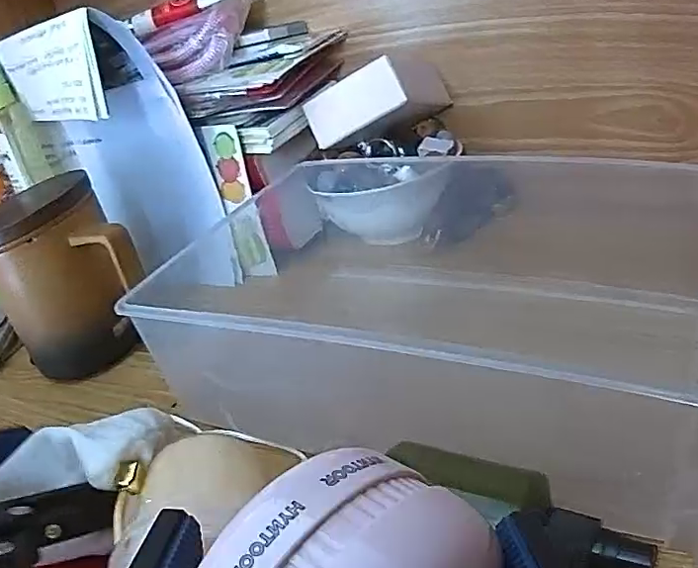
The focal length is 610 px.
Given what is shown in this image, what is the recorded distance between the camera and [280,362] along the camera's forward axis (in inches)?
9.08

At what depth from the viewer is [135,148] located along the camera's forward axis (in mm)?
408

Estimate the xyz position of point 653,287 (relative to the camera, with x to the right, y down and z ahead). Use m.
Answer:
(0.160, -0.002, 0.295)

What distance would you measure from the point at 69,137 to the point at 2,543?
35.5 centimetres

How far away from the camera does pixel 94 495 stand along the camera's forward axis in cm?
19.4

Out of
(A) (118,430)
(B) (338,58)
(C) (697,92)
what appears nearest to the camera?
(A) (118,430)

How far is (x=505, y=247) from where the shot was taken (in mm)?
336

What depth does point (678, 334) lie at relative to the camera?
0.876 ft

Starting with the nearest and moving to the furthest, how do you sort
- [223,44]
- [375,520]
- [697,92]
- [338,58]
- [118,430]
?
1. [375,520]
2. [118,430]
3. [697,92]
4. [223,44]
5. [338,58]

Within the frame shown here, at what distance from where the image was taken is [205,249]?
1.035 feet

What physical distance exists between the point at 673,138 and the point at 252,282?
0.29m

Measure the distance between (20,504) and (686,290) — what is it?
315 millimetres

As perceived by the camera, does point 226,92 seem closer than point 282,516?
No

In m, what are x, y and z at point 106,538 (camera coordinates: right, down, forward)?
(-0.088, 0.089, 0.193)

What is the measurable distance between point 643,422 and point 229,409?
188 millimetres

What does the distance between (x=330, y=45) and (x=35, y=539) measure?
0.37 m

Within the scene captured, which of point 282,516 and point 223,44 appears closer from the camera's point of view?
point 282,516

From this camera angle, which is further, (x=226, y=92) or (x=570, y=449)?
(x=226, y=92)

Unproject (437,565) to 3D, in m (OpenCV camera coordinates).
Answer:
(0.014, 0.042, 0.084)

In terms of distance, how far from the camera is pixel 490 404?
185 millimetres

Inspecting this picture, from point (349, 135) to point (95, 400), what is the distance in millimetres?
231

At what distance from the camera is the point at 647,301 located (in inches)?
11.58

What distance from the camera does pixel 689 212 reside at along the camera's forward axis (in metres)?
0.27
